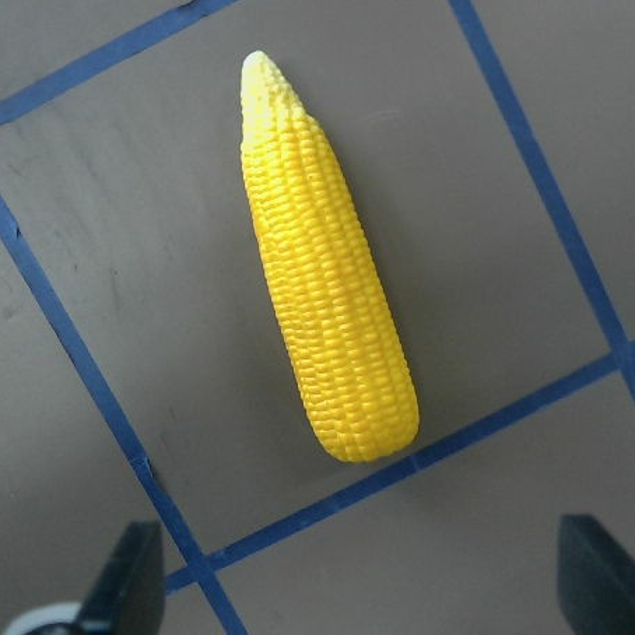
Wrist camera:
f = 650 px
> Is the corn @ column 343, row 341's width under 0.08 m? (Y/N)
Y
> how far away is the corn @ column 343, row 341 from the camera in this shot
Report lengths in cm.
27.1 cm
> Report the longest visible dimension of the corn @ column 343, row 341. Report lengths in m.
0.181 m
